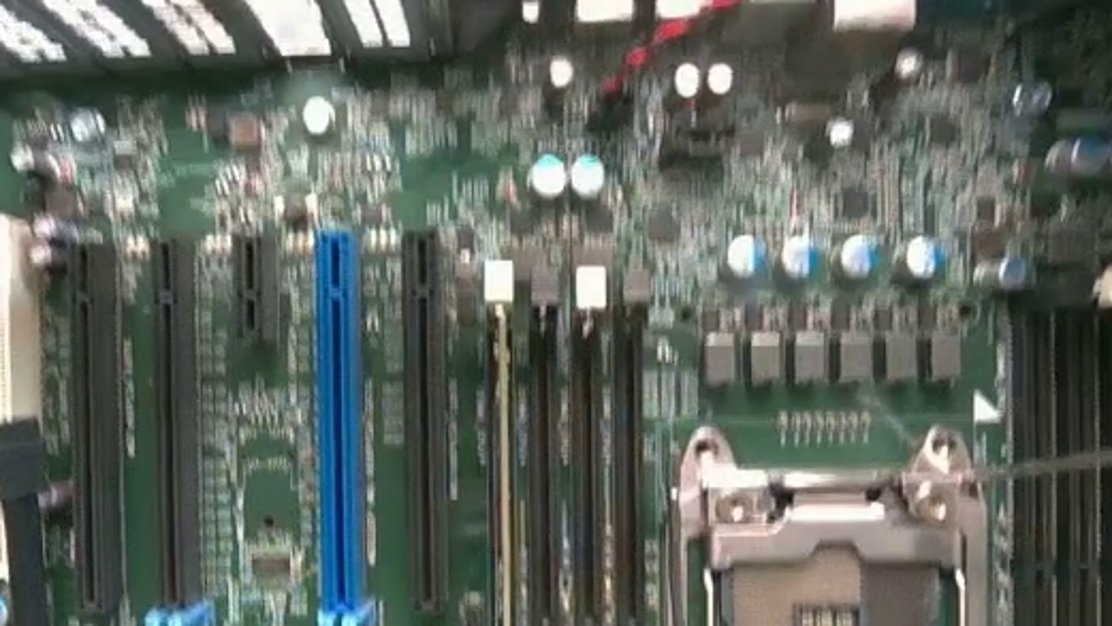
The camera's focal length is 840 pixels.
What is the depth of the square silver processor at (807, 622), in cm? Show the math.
Real size ≈ 6.7 cm
Edge pixels: (707, 621), (987, 624)
Apparent size = √((987 − 707)² + (624 − 621)²) = 280 px
Distance = focal length × real size / apparent size = 840 × 6.7 / 280 = 20.1 cm
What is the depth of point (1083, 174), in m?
0.193
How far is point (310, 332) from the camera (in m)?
0.207
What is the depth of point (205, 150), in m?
0.208
